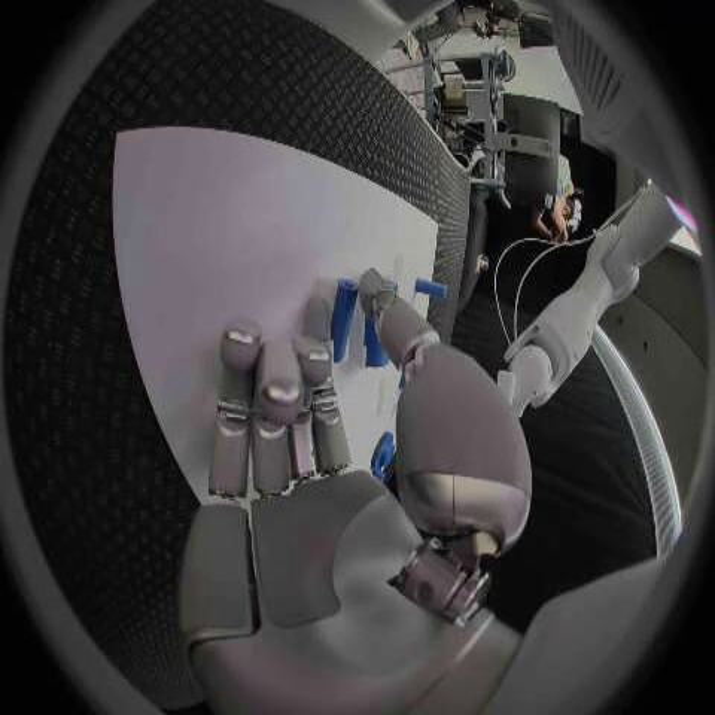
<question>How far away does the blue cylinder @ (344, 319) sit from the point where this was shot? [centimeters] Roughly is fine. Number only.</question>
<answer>14</answer>
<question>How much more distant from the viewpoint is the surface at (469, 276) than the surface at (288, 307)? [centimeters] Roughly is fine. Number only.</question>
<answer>116</answer>
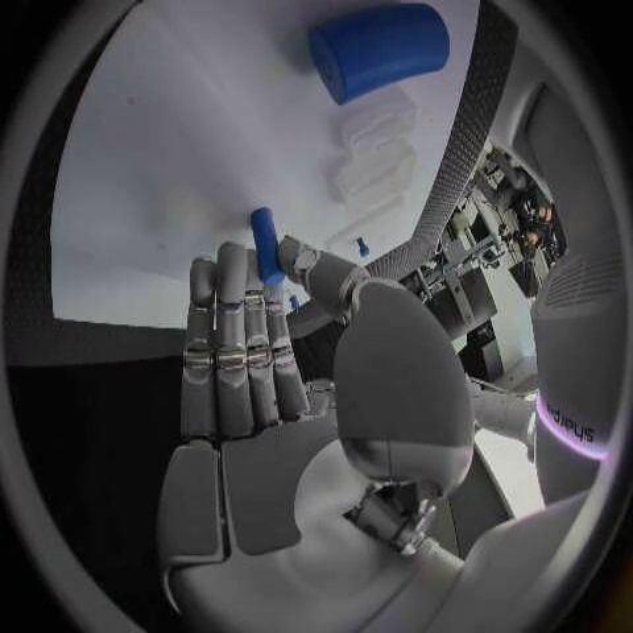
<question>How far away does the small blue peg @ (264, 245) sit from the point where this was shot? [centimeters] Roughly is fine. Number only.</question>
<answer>11</answer>
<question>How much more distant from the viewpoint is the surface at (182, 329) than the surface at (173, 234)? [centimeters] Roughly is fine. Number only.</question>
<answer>13</answer>
